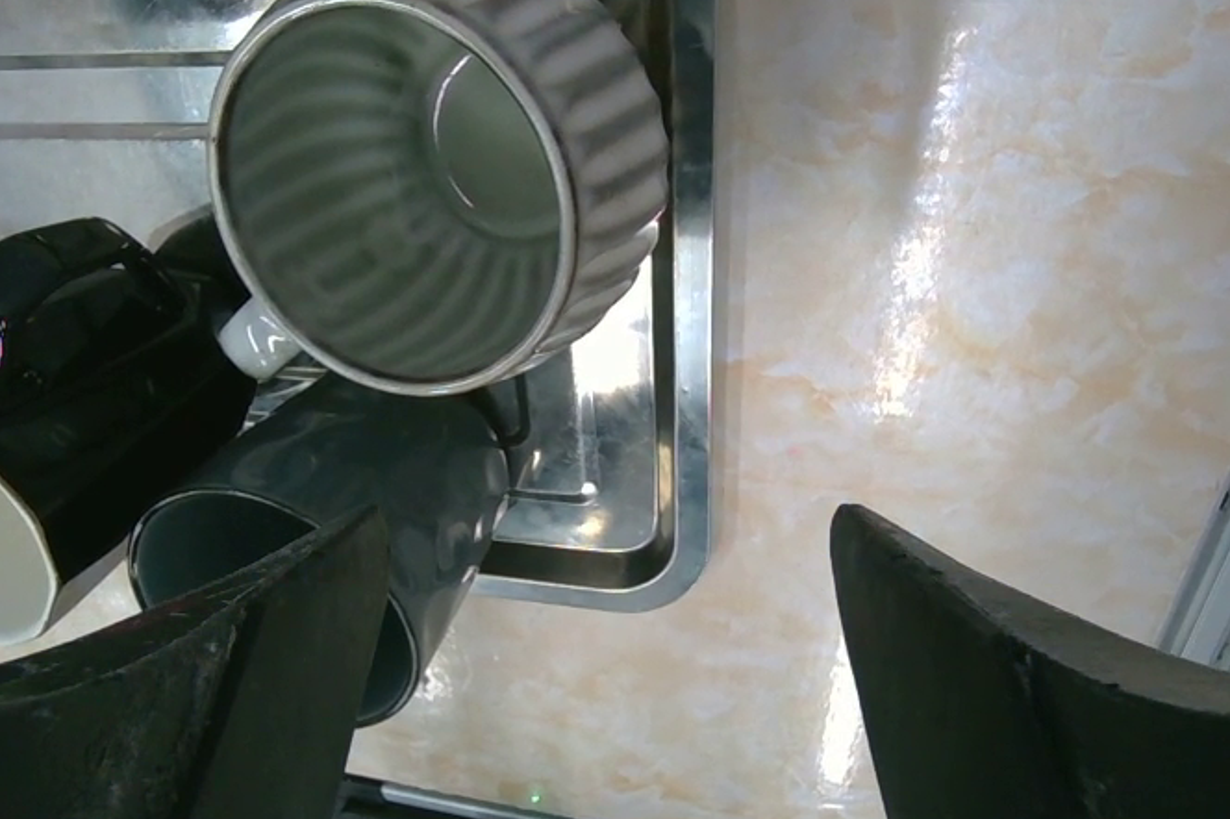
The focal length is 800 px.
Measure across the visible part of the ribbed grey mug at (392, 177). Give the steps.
Physical span ≈ 10.0 cm
Edges: (212, 177), (665, 177)
Span in the image = 665 − 212 = 453 px
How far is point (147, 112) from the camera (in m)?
0.253
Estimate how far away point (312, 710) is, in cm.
10.9
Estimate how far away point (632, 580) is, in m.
0.298
